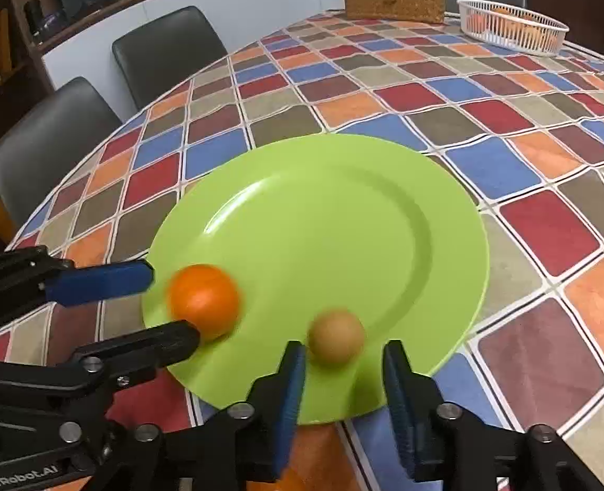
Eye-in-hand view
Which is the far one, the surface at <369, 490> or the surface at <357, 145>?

The surface at <357, 145>

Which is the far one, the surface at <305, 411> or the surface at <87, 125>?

The surface at <87, 125>

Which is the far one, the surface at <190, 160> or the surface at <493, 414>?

The surface at <190, 160>

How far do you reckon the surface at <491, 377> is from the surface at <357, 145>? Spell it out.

Nineteen centimetres

